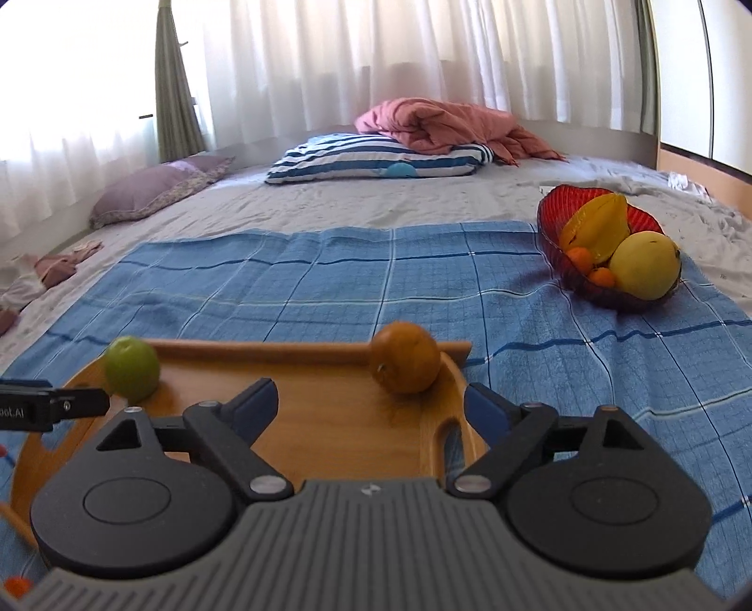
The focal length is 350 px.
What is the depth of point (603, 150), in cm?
127.1
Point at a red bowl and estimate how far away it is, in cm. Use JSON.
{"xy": [565, 200], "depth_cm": 42.4}
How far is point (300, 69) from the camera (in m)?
1.300
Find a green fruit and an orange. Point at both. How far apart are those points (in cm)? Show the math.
Green fruit: at (131, 361), depth ≈ 24.8 cm
Orange: at (405, 357), depth ≈ 23.5 cm
Gap in the image plane ≈ 23.0 cm
Depth gap = 24.8 − 23.5 = 1.3 cm
Straight-line distance = √(gap in the image plane² + depth gap²) = √(23.0² + 1.3²) = 23.0 cm
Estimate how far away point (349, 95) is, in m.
1.358
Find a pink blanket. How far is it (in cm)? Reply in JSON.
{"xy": [426, 126], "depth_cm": 92.9}
